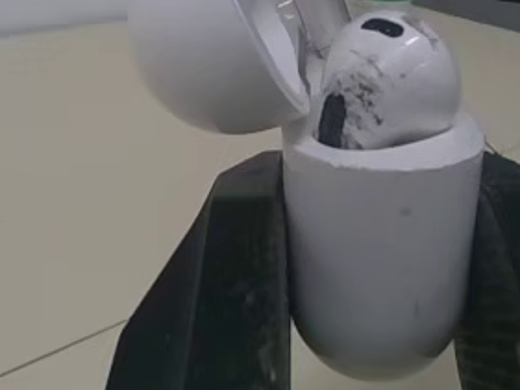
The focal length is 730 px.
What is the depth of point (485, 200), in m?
0.074
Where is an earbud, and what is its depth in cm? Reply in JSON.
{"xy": [389, 74], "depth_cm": 7.0}
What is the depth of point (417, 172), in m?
0.068
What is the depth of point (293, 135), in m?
0.073
